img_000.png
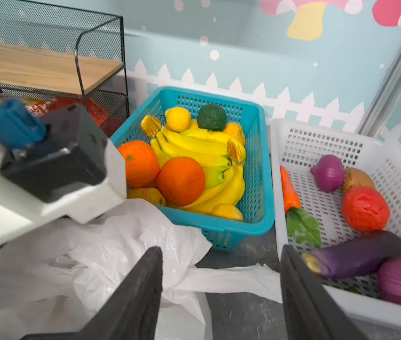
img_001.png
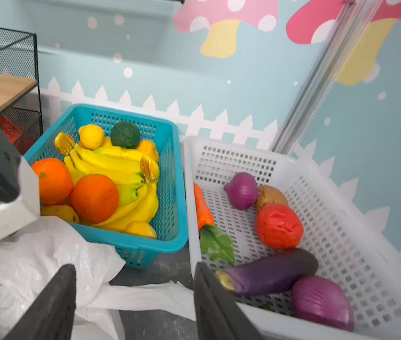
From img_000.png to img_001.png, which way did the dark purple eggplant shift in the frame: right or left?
left

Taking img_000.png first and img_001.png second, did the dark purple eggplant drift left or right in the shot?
left

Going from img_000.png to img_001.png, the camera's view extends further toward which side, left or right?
right

